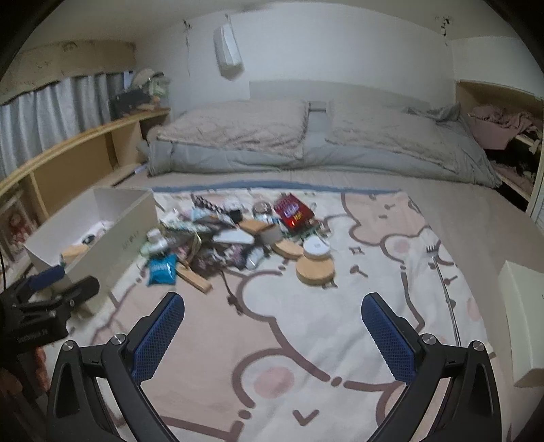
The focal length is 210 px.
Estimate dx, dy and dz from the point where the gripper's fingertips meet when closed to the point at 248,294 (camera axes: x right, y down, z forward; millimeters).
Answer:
(-42, 60, 191)

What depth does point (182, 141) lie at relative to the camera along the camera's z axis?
0.820 metres

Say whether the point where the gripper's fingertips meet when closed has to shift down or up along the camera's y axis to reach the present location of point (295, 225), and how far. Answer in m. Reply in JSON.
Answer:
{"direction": "up", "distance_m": 0.053}

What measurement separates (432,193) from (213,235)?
2.497 feet

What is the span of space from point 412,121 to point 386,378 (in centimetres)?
112.4

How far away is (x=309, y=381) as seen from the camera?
0.202m

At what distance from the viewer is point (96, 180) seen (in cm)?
85.0

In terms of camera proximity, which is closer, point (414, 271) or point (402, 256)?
point (414, 271)

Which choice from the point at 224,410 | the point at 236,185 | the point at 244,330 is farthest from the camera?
the point at 236,185

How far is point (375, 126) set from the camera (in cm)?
77.6

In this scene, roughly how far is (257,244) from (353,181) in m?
0.505

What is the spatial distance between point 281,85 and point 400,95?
0.739 metres

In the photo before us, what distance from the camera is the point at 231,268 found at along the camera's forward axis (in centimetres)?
37.5

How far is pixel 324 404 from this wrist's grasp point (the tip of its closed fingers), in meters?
0.173

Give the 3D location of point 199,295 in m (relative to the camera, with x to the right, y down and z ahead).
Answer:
(-0.123, 0.101, 0.320)

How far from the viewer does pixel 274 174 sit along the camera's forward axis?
32.10 inches

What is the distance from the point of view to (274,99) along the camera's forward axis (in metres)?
0.979

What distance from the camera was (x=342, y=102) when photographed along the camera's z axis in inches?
34.83

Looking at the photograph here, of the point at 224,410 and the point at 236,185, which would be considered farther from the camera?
the point at 236,185

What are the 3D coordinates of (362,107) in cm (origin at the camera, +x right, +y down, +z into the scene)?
(43.7, -62.5, 83.7)

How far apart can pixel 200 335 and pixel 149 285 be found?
0.158 metres

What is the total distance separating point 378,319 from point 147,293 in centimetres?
36.8

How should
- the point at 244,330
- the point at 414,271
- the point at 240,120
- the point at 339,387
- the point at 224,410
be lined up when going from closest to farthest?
the point at 224,410 → the point at 339,387 → the point at 244,330 → the point at 414,271 → the point at 240,120

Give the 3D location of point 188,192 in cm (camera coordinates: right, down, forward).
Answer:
(-26.9, -12.8, 61.2)

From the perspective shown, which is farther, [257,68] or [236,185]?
[257,68]

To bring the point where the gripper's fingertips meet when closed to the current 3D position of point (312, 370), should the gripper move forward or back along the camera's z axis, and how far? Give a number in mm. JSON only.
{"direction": "forward", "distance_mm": 85}

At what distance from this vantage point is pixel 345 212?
0.514m
